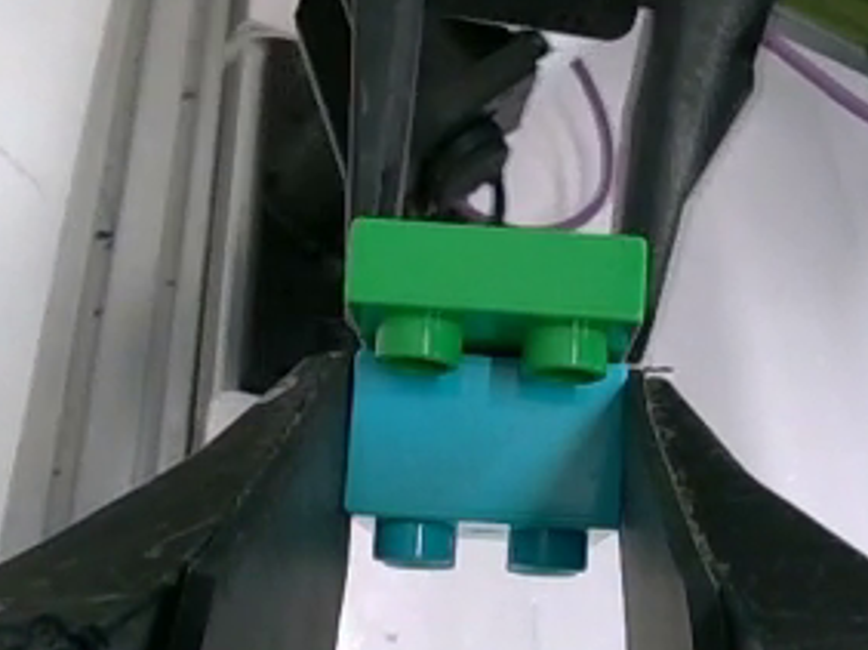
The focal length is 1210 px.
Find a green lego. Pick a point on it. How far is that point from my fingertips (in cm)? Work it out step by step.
Where the fingertips would meet: at (483, 399), depth ≈ 14.9 cm
Green lego: at (441, 291), depth ≈ 12.7 cm
Ahead = object depth - fingertip depth = 12.7 - 14.9 = -2.2 cm
Right of the fingertips ≈ -0.3 cm
Down from the fingertips ≈ -1.4 cm
Straight-line distance = √(ahead² + right² + down²) = √((-2.2)² + (-0.3)² + (-1.4)²) = 2.6 cm
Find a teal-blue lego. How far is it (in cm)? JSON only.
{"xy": [475, 445], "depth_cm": 13.6}
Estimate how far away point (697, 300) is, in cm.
68.8
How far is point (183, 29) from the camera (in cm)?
60.5
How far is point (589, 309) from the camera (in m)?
0.127
